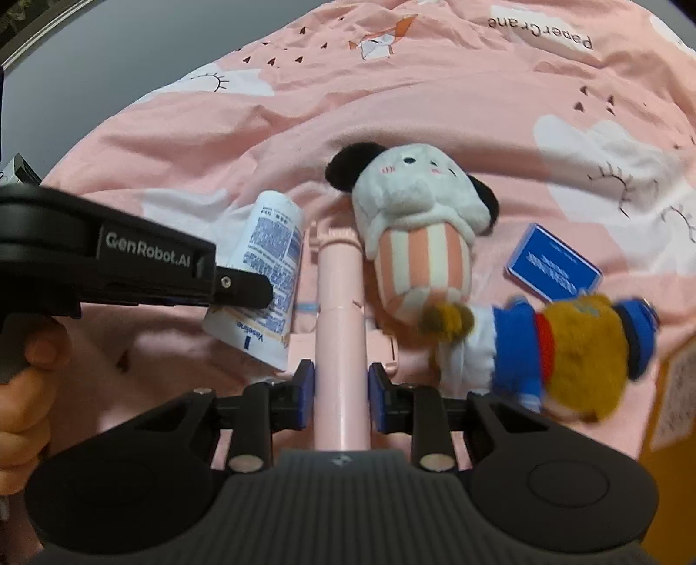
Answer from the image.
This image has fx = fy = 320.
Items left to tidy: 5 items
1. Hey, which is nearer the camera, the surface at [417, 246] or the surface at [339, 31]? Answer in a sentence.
In the comparison between the surface at [417, 246] and the surface at [339, 31], the closer to the camera is the surface at [417, 246].
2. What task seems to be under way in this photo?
A gripper seems to be picking up or placing an item among things on a bed.
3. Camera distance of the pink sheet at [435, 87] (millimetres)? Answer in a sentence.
The pink sheet at [435, 87] sits 252 mm from the camera.
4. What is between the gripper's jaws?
A pink stick-like object
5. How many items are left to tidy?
5 items
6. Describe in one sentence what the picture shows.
A black gripper is over a pink patterned sheet with two plush toys, a white and blue tube, a small blue packet and a pink stick-like object on it.
